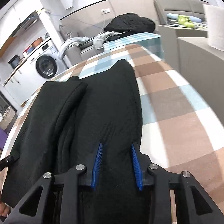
Estimate the real-world distance between the spot at column 110, row 128 and the spot at column 75, row 56.

75.7 inches

Estimate the real-world distance between the spot at column 188, row 93 and the spot at column 152, row 42.

43.3 inches

Estimate the real-world distance between the spot at column 141, row 72 and the spot at column 65, row 122.

8.8 inches

In this picture, how far from the camera is the spot at column 75, row 56?

66.2 inches

Compute the depth of the spot at column 65, row 122 in camera coordinates.

7.7 inches

